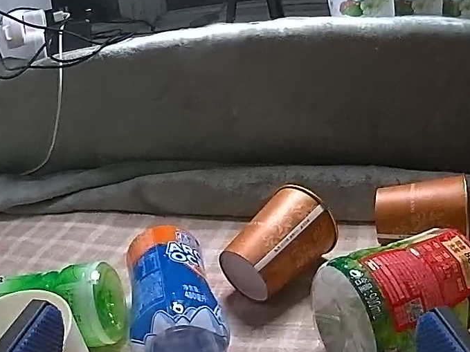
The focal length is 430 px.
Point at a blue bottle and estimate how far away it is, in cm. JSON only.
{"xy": [176, 310], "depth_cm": 25.1}
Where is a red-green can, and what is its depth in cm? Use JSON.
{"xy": [400, 302], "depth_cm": 21.5}
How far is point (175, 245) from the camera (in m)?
0.326
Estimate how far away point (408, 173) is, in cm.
40.8
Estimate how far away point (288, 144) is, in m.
0.465
